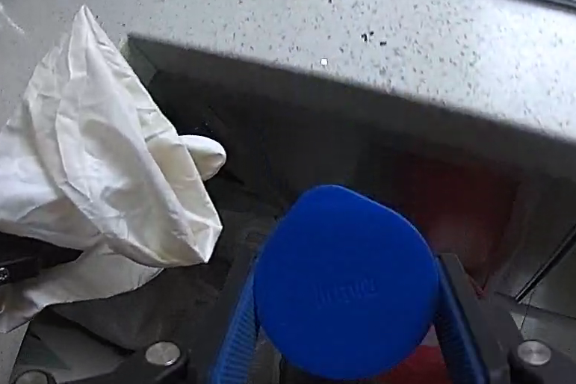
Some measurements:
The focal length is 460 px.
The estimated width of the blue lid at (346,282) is 43 millimeters.
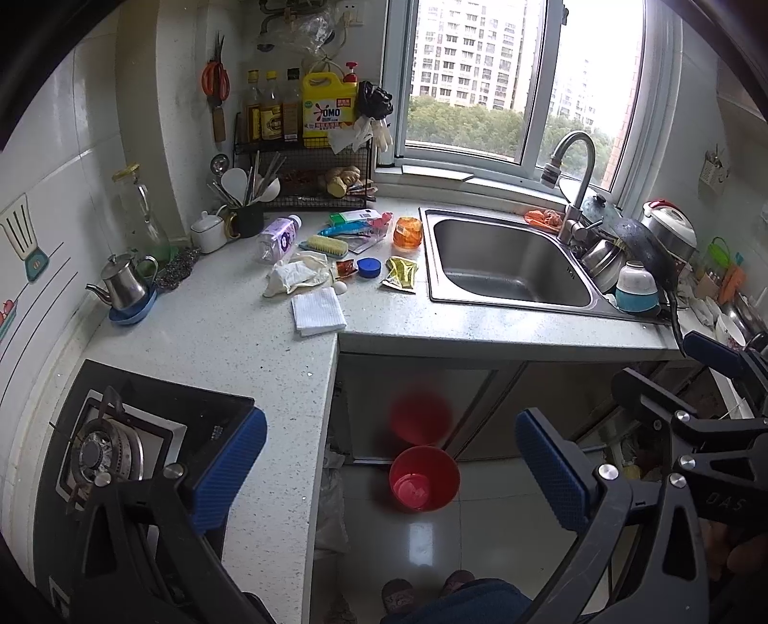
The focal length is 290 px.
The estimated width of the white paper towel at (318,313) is 76 millimeters.
